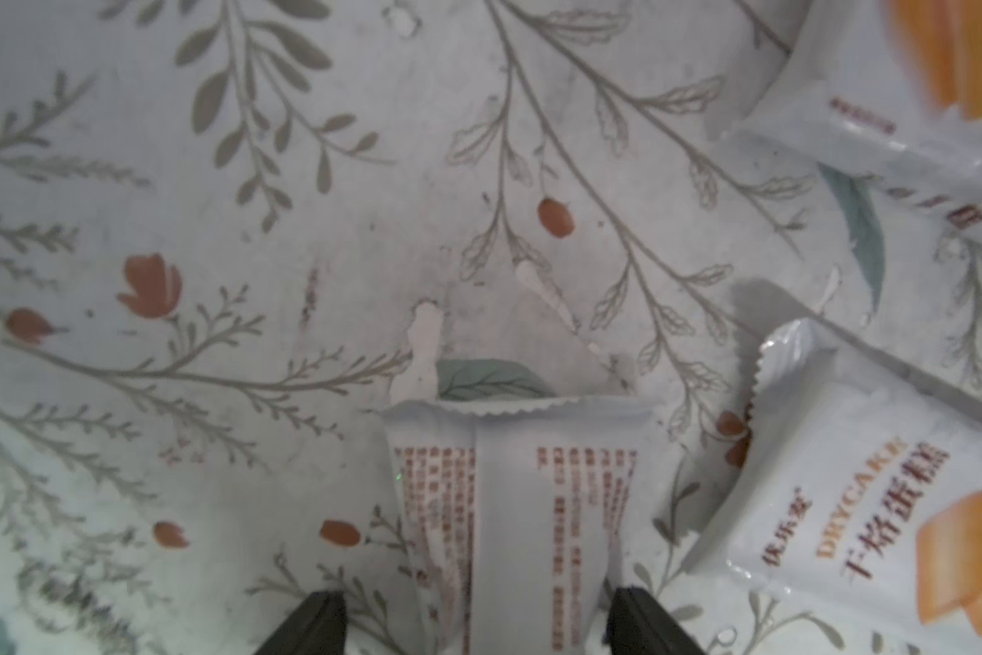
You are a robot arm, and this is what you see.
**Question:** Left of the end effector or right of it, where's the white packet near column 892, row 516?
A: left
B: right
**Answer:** B

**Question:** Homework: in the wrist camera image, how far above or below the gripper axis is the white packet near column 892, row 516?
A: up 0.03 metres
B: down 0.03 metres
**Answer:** A

